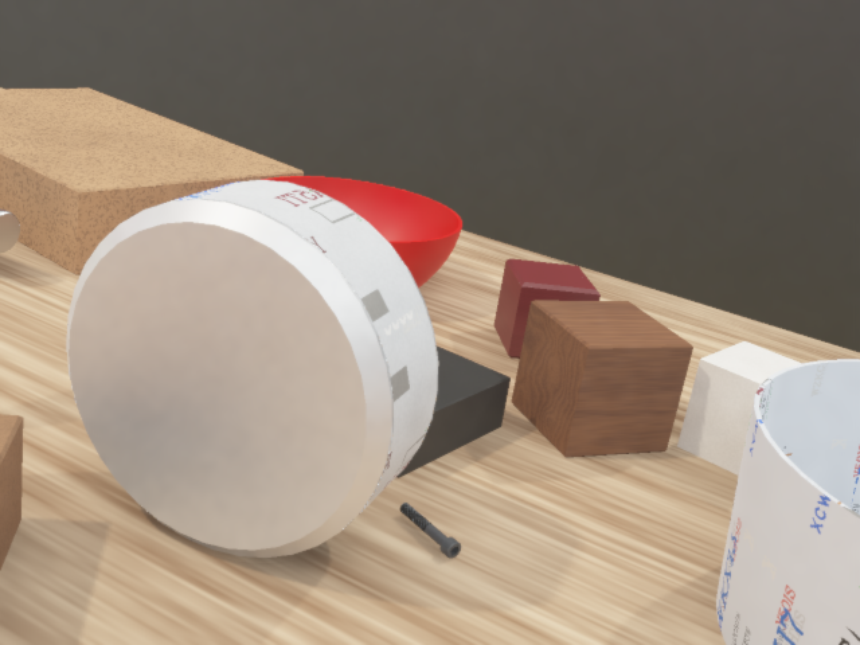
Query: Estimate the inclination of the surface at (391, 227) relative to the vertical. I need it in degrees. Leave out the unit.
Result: 29
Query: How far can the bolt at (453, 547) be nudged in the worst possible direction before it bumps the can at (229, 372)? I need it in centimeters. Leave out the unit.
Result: 1.6
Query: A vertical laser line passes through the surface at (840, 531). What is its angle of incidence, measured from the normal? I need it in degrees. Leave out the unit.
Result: 87
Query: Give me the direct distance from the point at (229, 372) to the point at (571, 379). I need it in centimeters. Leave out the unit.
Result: 12.5
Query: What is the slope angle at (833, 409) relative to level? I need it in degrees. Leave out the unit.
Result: 86
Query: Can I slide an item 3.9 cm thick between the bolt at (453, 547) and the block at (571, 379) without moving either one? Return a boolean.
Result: True
